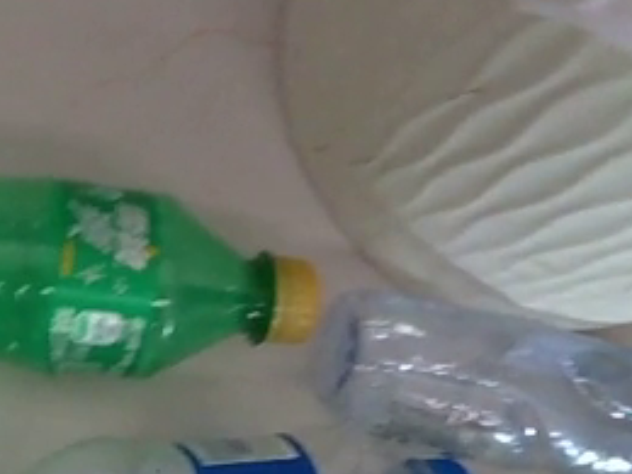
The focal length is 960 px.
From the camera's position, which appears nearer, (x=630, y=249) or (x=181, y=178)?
(x=630, y=249)

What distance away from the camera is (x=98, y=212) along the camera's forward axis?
0.291 meters

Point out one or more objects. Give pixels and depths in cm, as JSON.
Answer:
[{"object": "green bottle", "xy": [32, 273], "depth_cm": 27.8}]

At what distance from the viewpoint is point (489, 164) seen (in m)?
0.293

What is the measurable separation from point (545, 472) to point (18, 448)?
192 millimetres

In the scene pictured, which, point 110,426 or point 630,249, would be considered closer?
point 630,249

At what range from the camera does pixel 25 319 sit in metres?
0.279

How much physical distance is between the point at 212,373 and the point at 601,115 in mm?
174

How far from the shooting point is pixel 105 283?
0.932ft

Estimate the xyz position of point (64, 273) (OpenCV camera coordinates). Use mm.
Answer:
(-74, 10, 280)

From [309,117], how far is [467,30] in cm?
11.5

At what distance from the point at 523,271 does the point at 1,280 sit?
0.562 ft

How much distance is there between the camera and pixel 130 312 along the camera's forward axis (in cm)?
28.8

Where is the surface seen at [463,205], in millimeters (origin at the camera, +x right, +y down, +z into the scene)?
(48, -11, 318)

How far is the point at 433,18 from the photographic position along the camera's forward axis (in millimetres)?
281

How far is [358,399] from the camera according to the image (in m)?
0.332

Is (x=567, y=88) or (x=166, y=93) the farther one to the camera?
(x=166, y=93)

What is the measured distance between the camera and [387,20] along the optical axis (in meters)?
0.306
